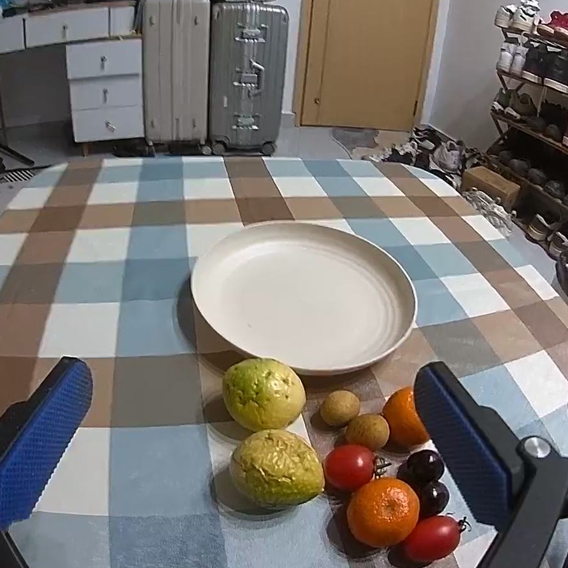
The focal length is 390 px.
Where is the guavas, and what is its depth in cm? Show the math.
Position in the image: (262, 392)
Opposite edges: (223, 399), (304, 388)
Size in the image = √((304 − 223)² + (399 − 388)²) = 82 px
Physical size ≈ 4.9 cm
Distance from the camera = focal length × physical size / size in the image = 390 × 4.9 / 82 = 23.3 cm
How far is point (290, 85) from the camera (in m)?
2.203
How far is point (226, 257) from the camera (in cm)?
37.0
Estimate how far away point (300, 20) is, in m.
1.982
